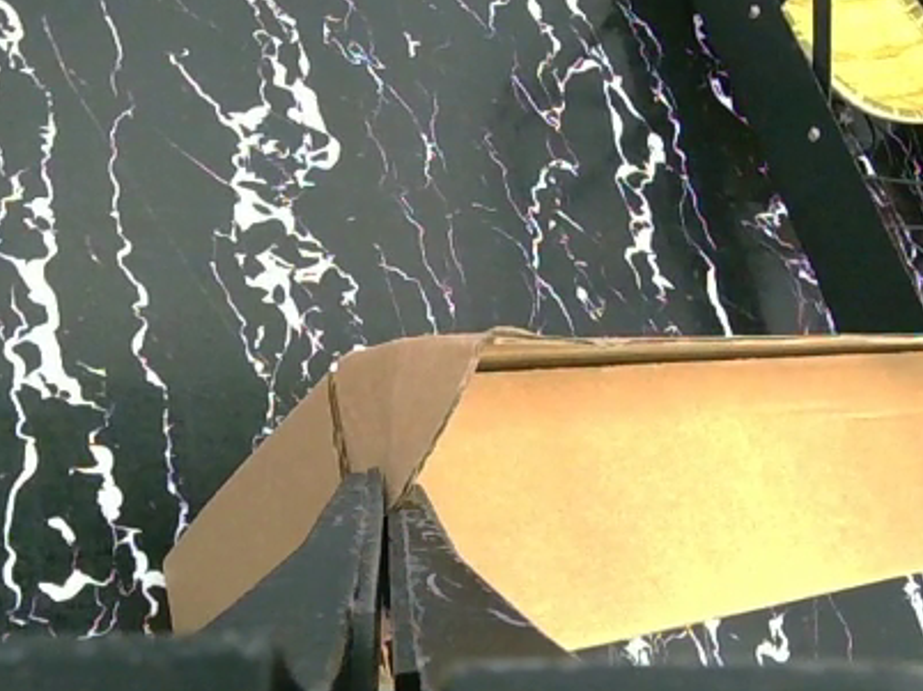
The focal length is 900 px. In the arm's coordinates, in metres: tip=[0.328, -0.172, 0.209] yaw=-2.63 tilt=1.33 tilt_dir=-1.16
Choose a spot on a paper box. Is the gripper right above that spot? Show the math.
Paper box: at (637, 485)
Spot straight below the gripper: (391, 505)
Error right in the picture: about 0.073 m
Error up in the picture: about 0.023 m
Picture right, in the arm's axes = (cos(yaw), sin(yaw)) = (cos(-2.63), sin(-2.63)) = (-0.872, -0.490)
Picture up, in the arm's axes = (-sin(yaw), cos(yaw)) = (0.490, -0.872)
Move = error right * picture right + error up * picture up = 0.073 * (-0.872, -0.490) + 0.023 * (0.490, -0.872) = (-0.052, -0.056) m
New position = tip + move = (0.328, -0.172) + (-0.052, -0.056) = (0.276, -0.228) m
Length of the move = sqrt((-0.052)^2 + (-0.056)^2) = 0.076 m
Lined up (within 0.02 m)? 0.076 >= 0.02, so no
